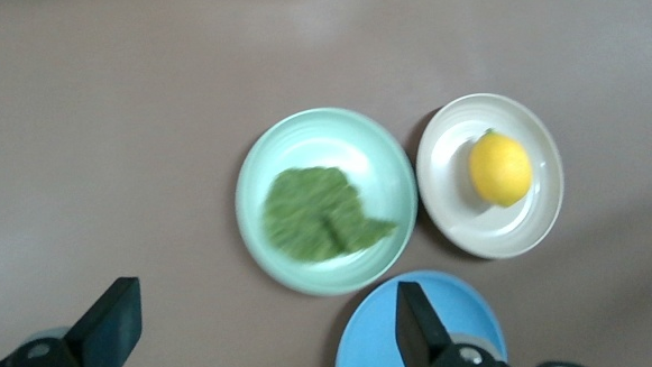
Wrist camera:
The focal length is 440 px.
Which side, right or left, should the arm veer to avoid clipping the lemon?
left
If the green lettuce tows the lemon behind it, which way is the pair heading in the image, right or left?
left
